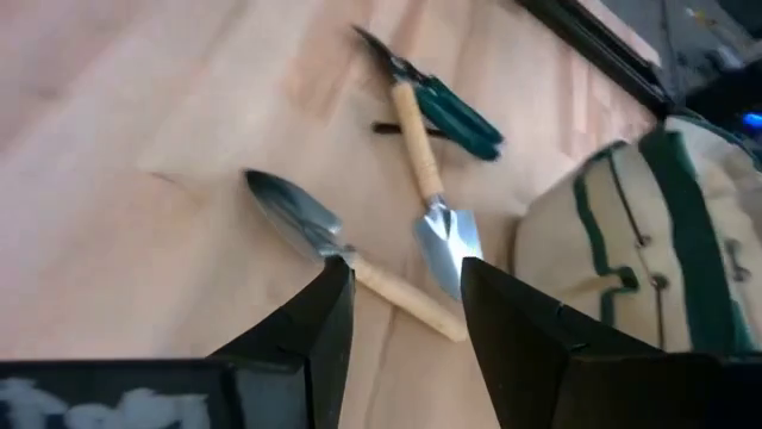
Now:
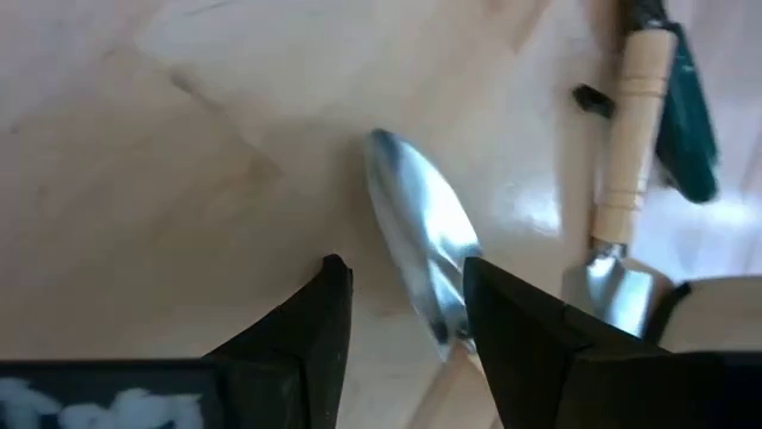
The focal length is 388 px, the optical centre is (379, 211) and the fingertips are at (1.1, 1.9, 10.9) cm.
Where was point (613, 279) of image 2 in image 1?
[445, 218]
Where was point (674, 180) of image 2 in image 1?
[472, 154]
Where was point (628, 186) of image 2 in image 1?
[423, 163]
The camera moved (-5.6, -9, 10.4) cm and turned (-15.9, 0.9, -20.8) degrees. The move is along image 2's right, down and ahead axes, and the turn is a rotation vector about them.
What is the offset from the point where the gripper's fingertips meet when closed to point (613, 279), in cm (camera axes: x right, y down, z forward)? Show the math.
In image 1: (445, 218)
Lens distortion: small
Without the rotation = (445, 218) rotated by (15.9, -0.9, 20.8) degrees = (453, 134)
Disparity in x = 453 - 613 = -160 px
Pixels from centre = 453 - 379 = 74 px
Depth = (focal length × move right - pixels from centre × move ahead) / disparity = (388 × (-5.6) - 74 × 10.4) / (-160) = (-2172.8 - 769.6) / (-160) = -2942.4 / (-160) = 18.4 cm
Right of the camera = (x - centre x) × depth / focal length = (613 - 379) × 18.4 / 388 = 11.1 cm
Down from the camera = (y - centre y) × depth / focal length = (279 - 211) × 18.4 / 388 = 3.2 cm
From the fingertips = (right, down, depth) - fingertips = (11.1, 3.2, 18.4) - (1.1, 1.9, 10.9) = (10.0, 1.3, 7.5) cm
Between the fingers? no
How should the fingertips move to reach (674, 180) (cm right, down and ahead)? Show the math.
In image 1: (472, 154)
Lens distortion: small
Without the rotation = (472, 154) rotated by (15.9, -0.9, 20.8) degrees = (507, 79)
Disparity in x = 507 - 674 = -167 px
Pixels from centre = 507 - 379 = 128 px
Depth = (focal length × move right - pixels from centre × move ahead) / disparity = (388 × (-5.6) - 128 × 10.4) / (-167) = (-2172.8 - 1331.2) / (-167) = -3504 / (-167) = 21.0 cm
Right of the camera ≈ 16.2 cm
Down from the camera ≈ -1.7 cm
From the fingertips = (right, down, depth) - fingertips = (16.2, -1.7, 21.0) - (1.1, 1.9, 10.9) = (15.1, -3.6, 10.1) cm
Between the fingers? no
